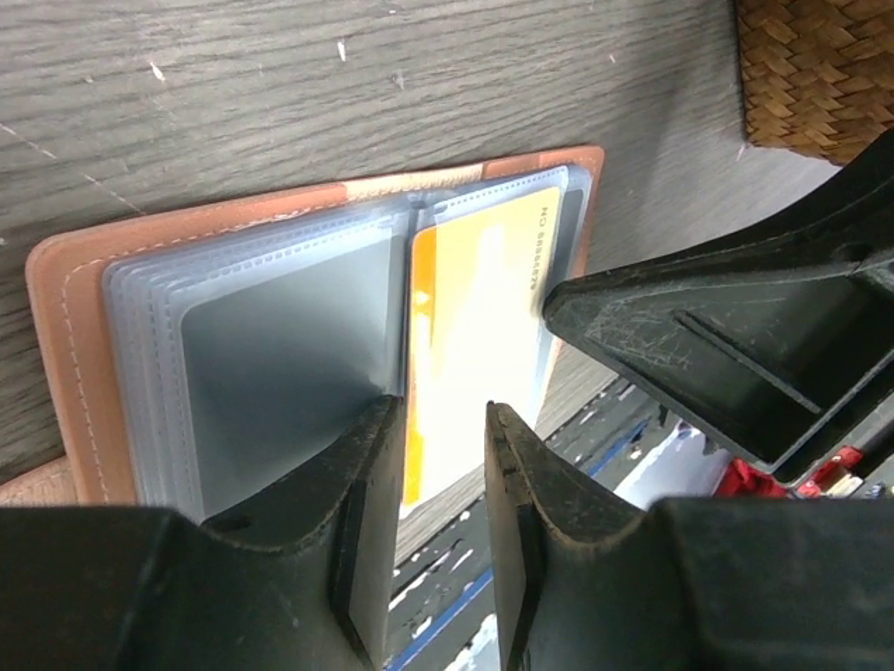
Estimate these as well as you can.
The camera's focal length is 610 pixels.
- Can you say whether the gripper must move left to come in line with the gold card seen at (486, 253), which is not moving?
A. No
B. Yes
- A
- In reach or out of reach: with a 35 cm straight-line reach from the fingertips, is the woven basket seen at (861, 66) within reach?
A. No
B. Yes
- B
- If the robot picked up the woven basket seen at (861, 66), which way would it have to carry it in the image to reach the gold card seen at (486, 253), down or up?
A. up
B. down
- B
